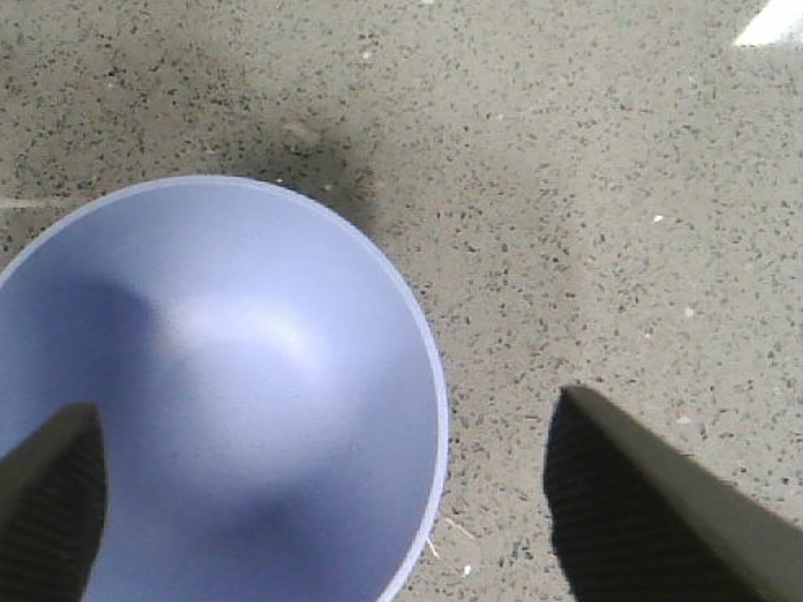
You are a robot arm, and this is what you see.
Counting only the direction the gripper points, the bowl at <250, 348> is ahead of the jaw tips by 7 in.
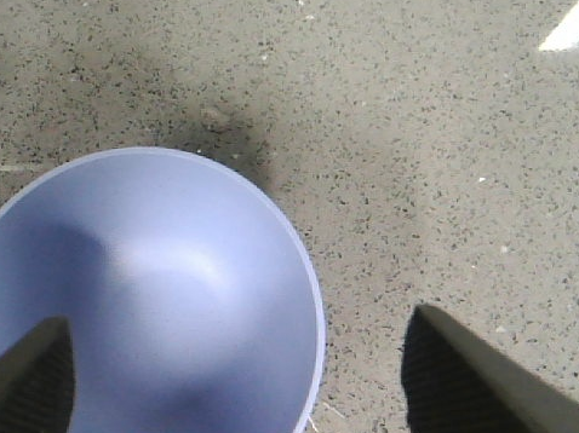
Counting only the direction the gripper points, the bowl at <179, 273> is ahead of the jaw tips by 7 in.
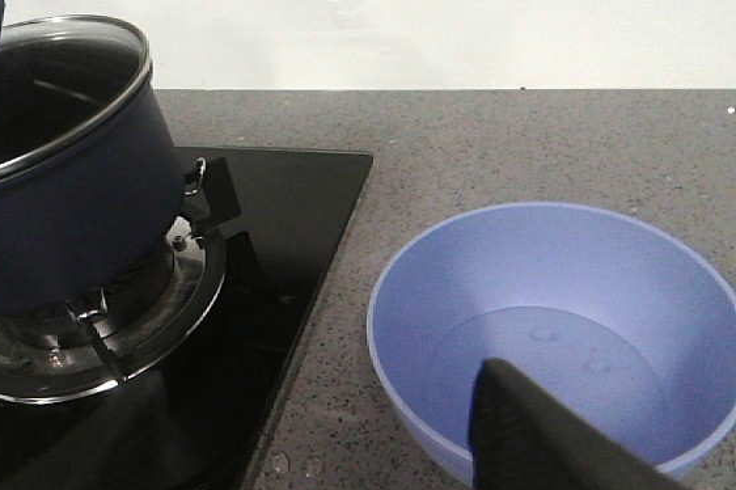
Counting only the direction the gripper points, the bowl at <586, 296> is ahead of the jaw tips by 8 in.
